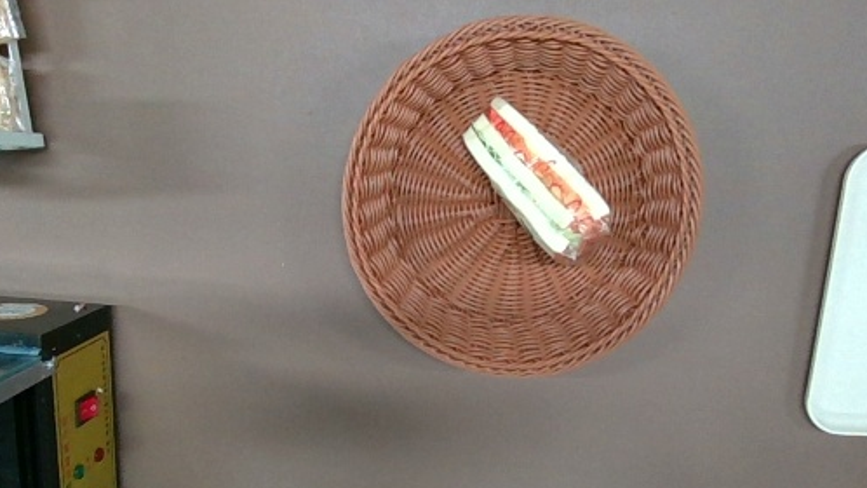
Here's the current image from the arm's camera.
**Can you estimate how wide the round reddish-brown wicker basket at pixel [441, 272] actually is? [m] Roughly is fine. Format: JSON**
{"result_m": 0.29}

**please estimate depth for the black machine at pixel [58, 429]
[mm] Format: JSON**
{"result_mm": 568}

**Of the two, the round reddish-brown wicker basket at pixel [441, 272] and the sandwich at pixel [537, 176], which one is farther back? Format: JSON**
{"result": "round reddish-brown wicker basket"}

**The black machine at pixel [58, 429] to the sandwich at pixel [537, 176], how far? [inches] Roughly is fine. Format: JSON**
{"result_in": 18}

